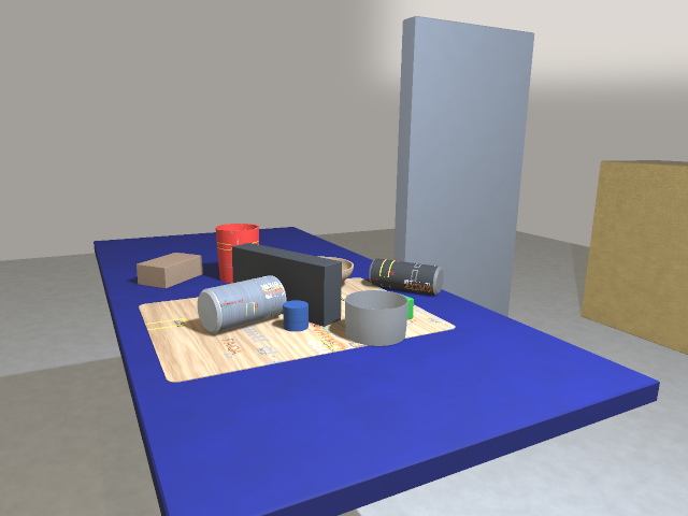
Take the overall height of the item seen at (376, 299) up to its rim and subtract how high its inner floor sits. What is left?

5.0 cm

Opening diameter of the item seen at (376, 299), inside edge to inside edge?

8.9 cm

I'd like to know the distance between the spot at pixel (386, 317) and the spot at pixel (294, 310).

14.1 cm

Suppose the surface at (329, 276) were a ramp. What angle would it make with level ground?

90 degrees

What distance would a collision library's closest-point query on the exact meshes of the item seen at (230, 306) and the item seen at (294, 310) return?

1.4 cm

